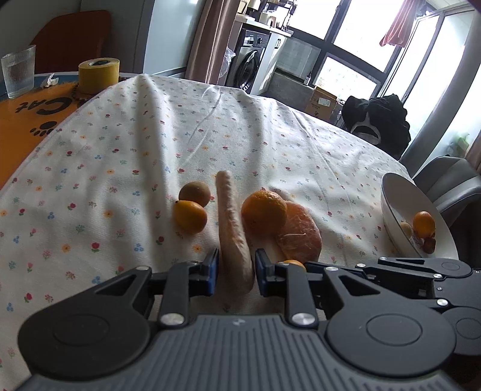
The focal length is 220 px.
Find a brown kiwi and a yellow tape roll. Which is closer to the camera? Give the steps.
Brown kiwi: at (197, 192), depth ≈ 18.0 cm
Yellow tape roll: at (97, 74), depth ≈ 27.6 cm
Compare the depths: 18.0 < 27.6
Answer: brown kiwi
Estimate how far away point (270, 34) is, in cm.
159.6
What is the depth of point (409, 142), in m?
0.977
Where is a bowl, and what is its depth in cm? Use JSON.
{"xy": [401, 198], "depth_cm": 31.0}
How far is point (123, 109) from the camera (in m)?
0.268
